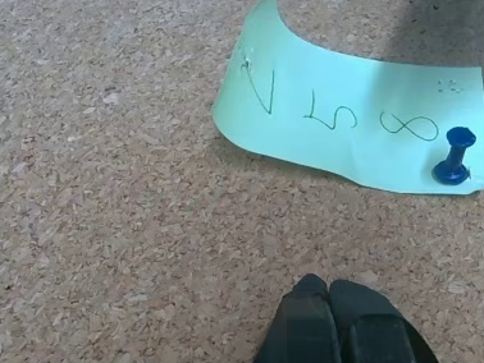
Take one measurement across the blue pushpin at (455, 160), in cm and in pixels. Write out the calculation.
Real size ≈ 1.5 cm
Endpoints: (446, 185), (468, 129)
Size in pixels = √((468 − 446)² + (185 − 129)²) = 60 px
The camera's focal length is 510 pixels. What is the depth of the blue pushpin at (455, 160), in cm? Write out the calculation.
Distance from the camera = focal length × real size ÷ size in pixels = 510 × 1.5 ÷ 60 = 12.8 cm
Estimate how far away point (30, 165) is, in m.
0.124
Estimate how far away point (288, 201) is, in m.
0.123
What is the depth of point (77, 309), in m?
0.104
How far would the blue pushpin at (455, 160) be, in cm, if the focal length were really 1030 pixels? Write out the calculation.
Distance from the camera = focal length × real size ÷ size in pixels = 1030 × 1.5 ÷ 60 = 25.8 cm
